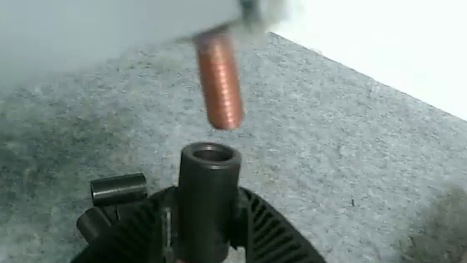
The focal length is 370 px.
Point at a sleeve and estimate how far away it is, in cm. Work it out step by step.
Pixel: (209, 176)
Endpoints: (177, 201), (237, 206)
Size in pixels = √((237 − 177)² + (206 − 201)²) = 60 px
True size ≈ 1.9 cm
Distance from the camera = focal length × true size / size in pixels = 370 × 1.9 / 60 = 11.7 cm
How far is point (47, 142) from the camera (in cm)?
27.4
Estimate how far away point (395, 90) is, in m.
0.44
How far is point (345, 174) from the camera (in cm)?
30.8
